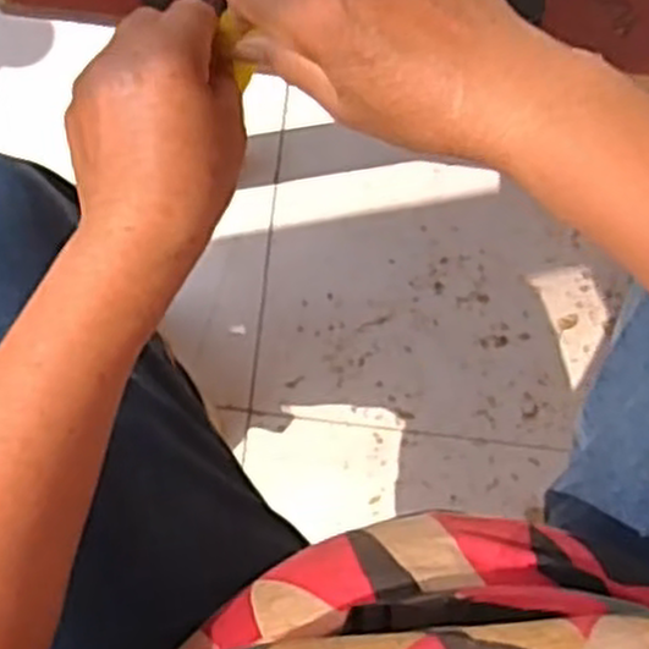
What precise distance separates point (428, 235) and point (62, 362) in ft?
2.164

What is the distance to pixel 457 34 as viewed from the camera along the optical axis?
0.334 metres

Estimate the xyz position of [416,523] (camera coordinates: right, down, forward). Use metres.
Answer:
(0.041, 0.091, 0.438)

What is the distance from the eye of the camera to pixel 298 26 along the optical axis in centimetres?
34.0

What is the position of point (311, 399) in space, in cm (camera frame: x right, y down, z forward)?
(-1.6, 7.1, 91.0)

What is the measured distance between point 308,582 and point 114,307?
15.3 centimetres

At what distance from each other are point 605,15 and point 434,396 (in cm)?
49.8

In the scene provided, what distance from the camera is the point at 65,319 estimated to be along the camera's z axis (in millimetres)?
341

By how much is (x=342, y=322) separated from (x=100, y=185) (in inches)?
22.58

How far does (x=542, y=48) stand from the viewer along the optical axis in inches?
13.23

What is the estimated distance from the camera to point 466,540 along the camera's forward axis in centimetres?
42.2

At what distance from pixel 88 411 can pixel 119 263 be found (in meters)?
0.056

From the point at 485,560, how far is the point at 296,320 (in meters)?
0.530

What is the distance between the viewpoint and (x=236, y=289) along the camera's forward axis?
92.9cm

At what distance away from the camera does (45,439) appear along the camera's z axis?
32.7 centimetres

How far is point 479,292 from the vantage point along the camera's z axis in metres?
0.951

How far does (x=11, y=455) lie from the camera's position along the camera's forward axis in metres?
0.323

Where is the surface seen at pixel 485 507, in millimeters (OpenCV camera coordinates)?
(149, 172, 905)
